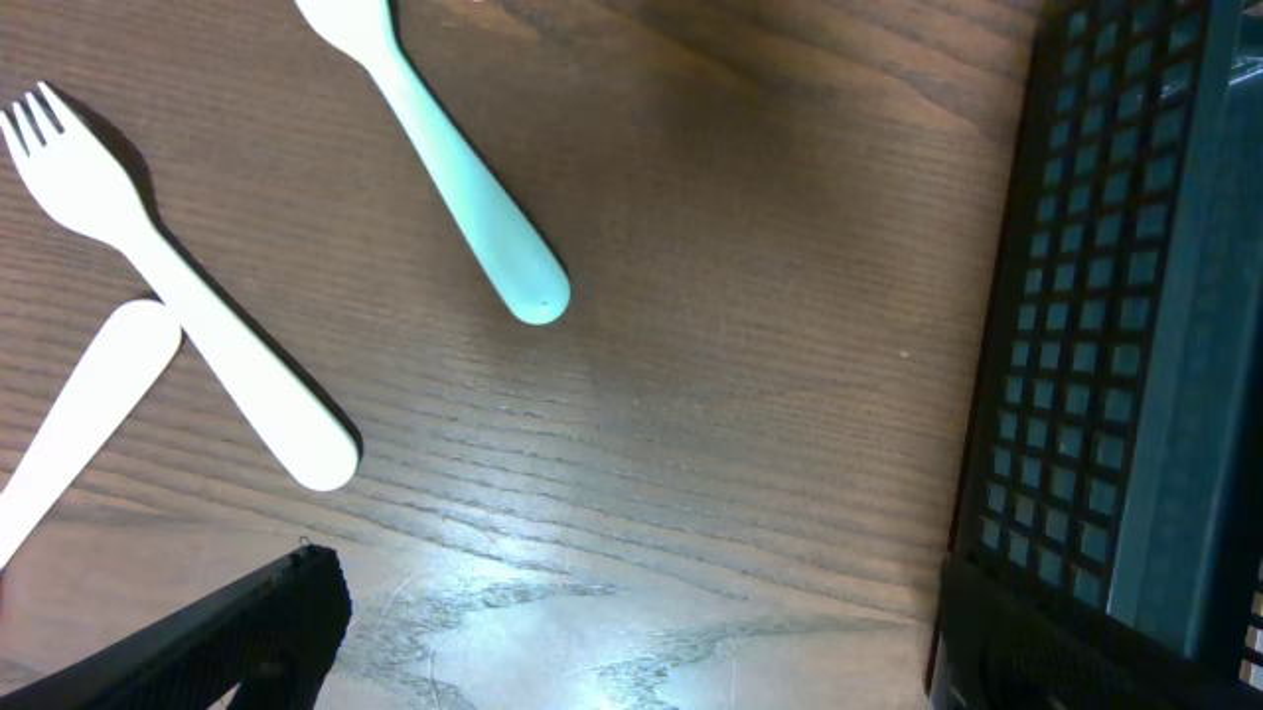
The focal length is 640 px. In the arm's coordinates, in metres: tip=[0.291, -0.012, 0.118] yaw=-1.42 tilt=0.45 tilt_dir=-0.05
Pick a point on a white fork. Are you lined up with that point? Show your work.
White fork: pixel (72, 174)
Where the gripper would land: (597, 445)
Gap right in the image ~ -0.168 m
Gap up in the image ~ 0.088 m
Image right, in the arm's axes = (cos(yaw), sin(yaw)) = (cos(-1.42), sin(-1.42)) = (0.150, -0.989)
Image up, in the arm's axes = (-sin(yaw), cos(yaw)) = (0.989, 0.150)
Move = gap right * image right + gap up * image up = -0.168 * (0.150, -0.989) + 0.088 * (0.989, 0.150) = (0.062, 0.179) m
New position = tip + move = (0.291, -0.012) + (0.062, 0.179) = (0.353, 0.167) m
Distance to move = sqrt(0.062**2 + 0.179**2) = 0.189 m
Lined up (within 0.02 m)? 0.189 >= 0.02, so no
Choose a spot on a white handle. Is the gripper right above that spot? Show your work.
White handle: pixel (133, 346)
Where the gripper would land: (597, 445)
Gap right in the image ~ -0.153 m
Gap up in the image ~ 0.033 m
Image right, in the arm's axes = (cos(yaw), sin(yaw)) = (cos(-1.42), sin(-1.42)) = (0.150, -0.989)
Image up, in the arm's axes = (-sin(yaw), cos(yaw)) = (0.989, 0.150)
Move = gap right * image right + gap up * image up = -0.153 * (0.150, -0.989) + 0.033 * (0.989, 0.150) = (0.010, 0.156) m
New position = tip + move = (0.291, -0.012) + (0.010, 0.156) = (0.301, 0.144) m
Distance to move = sqrt(0.010**2 + 0.156**2) = 0.156 m
Lined up (within 0.02 m)? 0.156 >= 0.02, so no
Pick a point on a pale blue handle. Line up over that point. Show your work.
Pale blue handle: pixel (523, 269)
Where the gripper would land: (597, 445)
Gap right in the image ~ -0.025 m
Gap up in the image ~ 0.060 m
Image right, in the arm's axes = (cos(yaw), sin(yaw)) = (cos(-1.42), sin(-1.42)) = (0.150, -0.989)
Image up, in the arm's axes = (-sin(yaw), cos(yaw)) = (0.989, 0.150)
Move = gap right * image right + gap up * image up = -0.025 * (0.150, -0.989) + 0.060 * (0.989, 0.150) = (0.056, 0.034) m
New position = tip + move = (0.291, -0.012) + (0.056, 0.034) = (0.347, 0.022) m
Distance to move = sqrt(0.056**2 + 0.034**2) = 0.066 m
Lined up before moving (within 0.02 m)? 0.066 >= 0.02, so no
